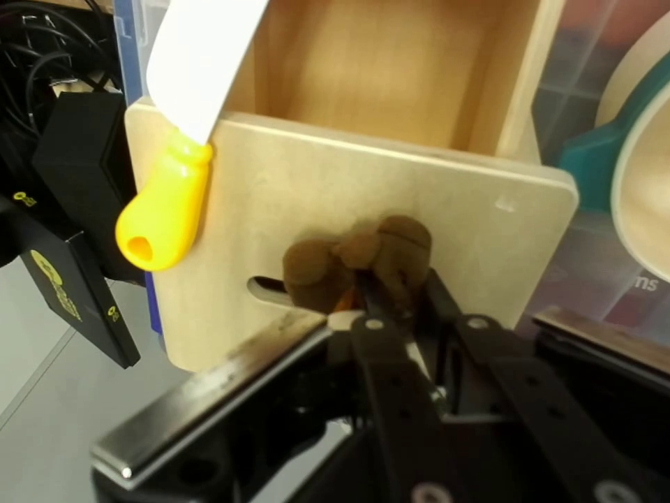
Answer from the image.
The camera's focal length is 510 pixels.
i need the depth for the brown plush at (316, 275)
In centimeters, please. Approximately 17.2 cm.
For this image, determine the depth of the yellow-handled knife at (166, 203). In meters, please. It's about 0.171 m away.
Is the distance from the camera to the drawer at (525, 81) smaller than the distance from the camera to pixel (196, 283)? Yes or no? yes
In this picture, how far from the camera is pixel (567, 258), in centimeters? Roughly 30.8 cm.
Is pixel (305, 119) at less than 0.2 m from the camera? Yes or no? no
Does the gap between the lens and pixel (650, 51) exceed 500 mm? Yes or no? no
